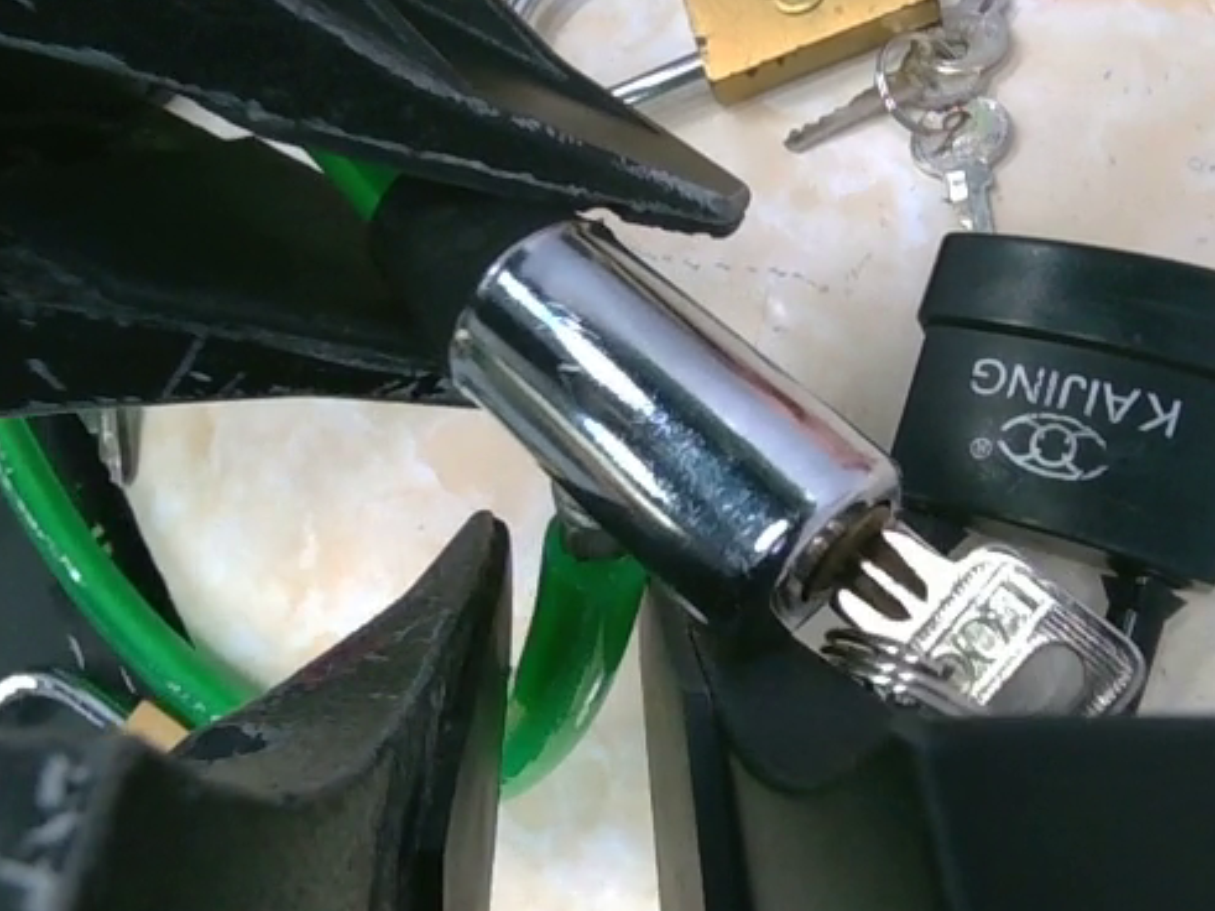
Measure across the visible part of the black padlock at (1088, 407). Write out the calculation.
Physical span ≈ 4.6 cm
Edge pixels: (1056, 537), (1127, 253)
Apparent span = √((1127 - 1056)² + (537 - 253)²) = 293 px
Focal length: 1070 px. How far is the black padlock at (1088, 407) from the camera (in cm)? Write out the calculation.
Distance = focal length × physical span / apparent span = 1070 × 4.6 / 293 = 16.8 cm
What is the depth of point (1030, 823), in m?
0.038
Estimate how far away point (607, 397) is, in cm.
9.5
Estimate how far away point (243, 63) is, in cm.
9.0
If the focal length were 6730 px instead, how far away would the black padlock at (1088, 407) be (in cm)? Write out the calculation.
Distance = focal length × physical span / apparent span = 6730 × 4.6 / 293 = 105.7 cm
